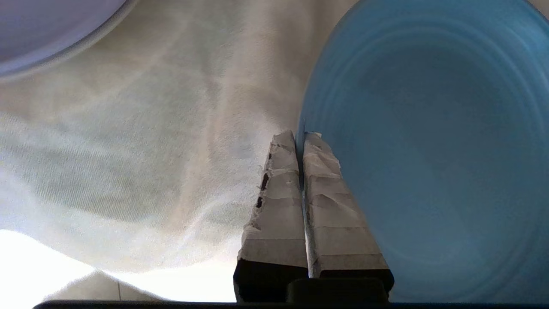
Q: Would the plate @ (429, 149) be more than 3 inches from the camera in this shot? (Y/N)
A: Y
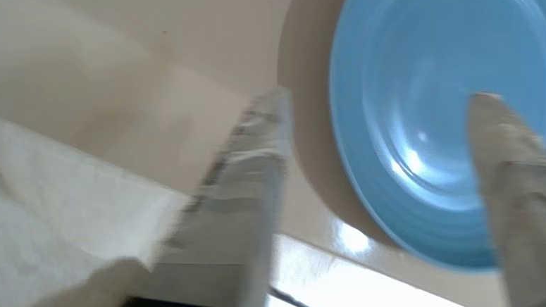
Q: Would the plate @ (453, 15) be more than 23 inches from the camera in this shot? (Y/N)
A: N
